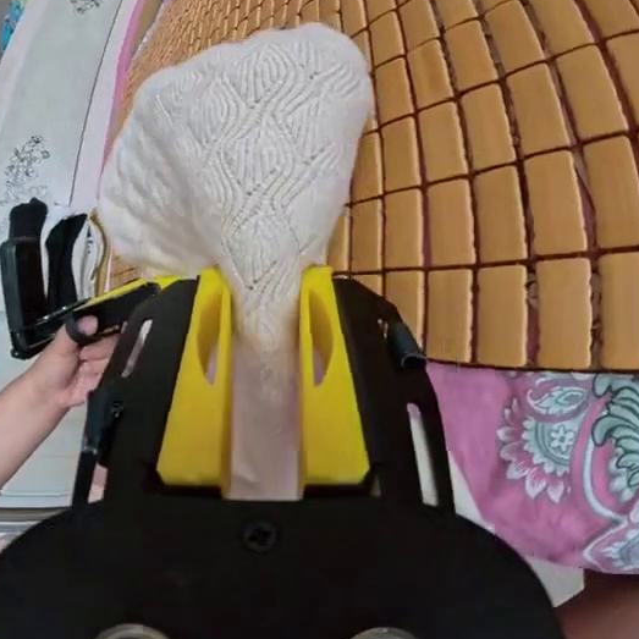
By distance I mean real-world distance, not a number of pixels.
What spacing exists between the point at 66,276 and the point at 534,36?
3.121ft

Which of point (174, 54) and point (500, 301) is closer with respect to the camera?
point (500, 301)

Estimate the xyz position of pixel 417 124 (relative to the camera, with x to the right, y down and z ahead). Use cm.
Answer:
(5.7, -10.4, 16.6)

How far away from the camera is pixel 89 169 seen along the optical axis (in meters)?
1.11

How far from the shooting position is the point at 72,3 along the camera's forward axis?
87.9 centimetres

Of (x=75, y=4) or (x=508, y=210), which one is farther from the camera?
(x=75, y=4)

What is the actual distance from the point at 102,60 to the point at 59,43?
0.23 m

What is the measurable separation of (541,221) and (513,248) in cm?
1.7

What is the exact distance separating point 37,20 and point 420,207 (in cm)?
193.4

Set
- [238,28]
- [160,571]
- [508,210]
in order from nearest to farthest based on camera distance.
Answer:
[160,571]
[508,210]
[238,28]

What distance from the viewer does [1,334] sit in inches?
40.50

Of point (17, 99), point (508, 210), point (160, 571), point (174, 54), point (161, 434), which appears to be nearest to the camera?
point (160, 571)

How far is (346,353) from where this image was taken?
0.09 m

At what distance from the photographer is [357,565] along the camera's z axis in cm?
4.7

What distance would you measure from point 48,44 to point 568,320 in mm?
1903

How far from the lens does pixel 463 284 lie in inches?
6.04

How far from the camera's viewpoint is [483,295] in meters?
0.15

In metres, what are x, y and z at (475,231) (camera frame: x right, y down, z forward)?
(0.073, -0.038, 0.148)

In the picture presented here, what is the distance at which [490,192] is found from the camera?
0.463ft

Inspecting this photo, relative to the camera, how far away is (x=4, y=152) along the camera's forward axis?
2.839 ft

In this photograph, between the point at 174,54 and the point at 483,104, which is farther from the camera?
the point at 174,54

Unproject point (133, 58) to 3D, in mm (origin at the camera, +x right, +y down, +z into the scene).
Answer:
(-715, -1032, 967)

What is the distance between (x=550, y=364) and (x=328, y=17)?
0.29m
